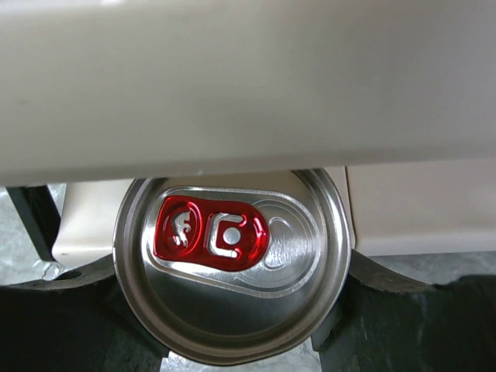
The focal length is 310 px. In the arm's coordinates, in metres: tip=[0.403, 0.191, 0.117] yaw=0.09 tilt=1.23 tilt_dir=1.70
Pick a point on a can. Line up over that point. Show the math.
Can: at (231, 263)
Going straight down, the gripper lands at: (243, 222)
Error right in the picture ≈ 0.008 m (measured parallel to the ground, though from here the point appears left of the landing spot)
Error up in the picture ≈ -0.026 m
Picture right, in the arm's axes = (cos(yaw), sin(yaw)) = (cos(0.09), sin(0.09)) = (0.996, 0.090)
Picture up, in the arm's axes = (-sin(yaw), cos(yaw)) = (-0.090, 0.996)
Move = error right × picture right + error up × picture up = 0.008 × (0.996, 0.090) + (-0.026) × (-0.090, 0.996) = (0.010, -0.025) m
Target = tip + move = (0.403, 0.191) + (0.010, -0.025) = (0.413, 0.166) m
Distance to move = √(0.010² + (-0.025)²) = 0.027 m
Lined up already (within 0.02 m)? 0.027 ≥ 0.02, so no
